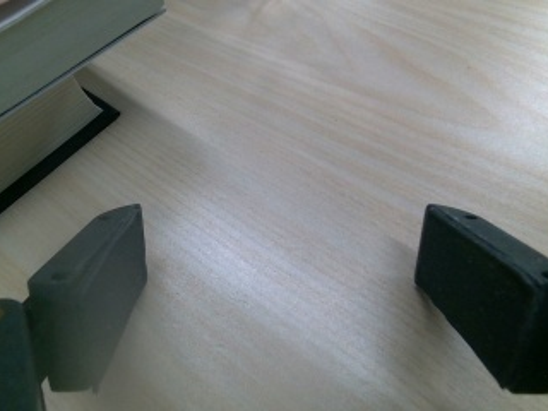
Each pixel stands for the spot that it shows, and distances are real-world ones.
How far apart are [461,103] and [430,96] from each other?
0.011 meters

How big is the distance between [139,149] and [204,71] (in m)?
0.043

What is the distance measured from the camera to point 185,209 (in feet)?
0.374

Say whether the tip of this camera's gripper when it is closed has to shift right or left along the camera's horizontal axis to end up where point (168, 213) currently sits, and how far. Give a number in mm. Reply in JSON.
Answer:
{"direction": "left", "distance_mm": 33}

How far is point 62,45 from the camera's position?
8.2cm

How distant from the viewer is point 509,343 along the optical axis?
68mm

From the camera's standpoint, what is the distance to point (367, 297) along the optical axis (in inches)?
4.09

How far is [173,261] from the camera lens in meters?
0.106

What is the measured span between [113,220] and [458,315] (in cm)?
7.6

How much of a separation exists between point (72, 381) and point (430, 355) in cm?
8.3

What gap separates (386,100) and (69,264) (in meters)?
0.120

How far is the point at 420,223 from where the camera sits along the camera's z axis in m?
0.116

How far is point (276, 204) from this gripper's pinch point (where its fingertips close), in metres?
0.008

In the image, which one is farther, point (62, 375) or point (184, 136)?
point (184, 136)

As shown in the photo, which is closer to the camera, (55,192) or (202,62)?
(55,192)

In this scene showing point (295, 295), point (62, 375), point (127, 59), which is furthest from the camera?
point (127, 59)

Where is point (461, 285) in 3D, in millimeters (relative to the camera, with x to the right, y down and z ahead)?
(38, 16, 79)

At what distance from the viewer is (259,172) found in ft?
0.401

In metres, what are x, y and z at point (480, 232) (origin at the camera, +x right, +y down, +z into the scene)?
(0.041, 0.005, 0.077)

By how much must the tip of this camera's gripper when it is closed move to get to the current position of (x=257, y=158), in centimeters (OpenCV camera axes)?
(-0.6, -2.2, 1.2)

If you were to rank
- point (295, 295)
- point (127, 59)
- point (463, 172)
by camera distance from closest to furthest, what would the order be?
point (295, 295)
point (463, 172)
point (127, 59)

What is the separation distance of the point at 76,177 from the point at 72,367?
76 mm

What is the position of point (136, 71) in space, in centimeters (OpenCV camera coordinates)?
(-5.5, -5.3, 14.3)

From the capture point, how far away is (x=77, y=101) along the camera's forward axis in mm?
117

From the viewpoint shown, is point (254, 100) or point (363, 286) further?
point (254, 100)

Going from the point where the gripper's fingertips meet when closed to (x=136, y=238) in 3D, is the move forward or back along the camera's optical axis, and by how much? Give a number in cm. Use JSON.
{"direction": "back", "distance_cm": 2.9}

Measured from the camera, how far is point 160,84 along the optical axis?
0.459 feet
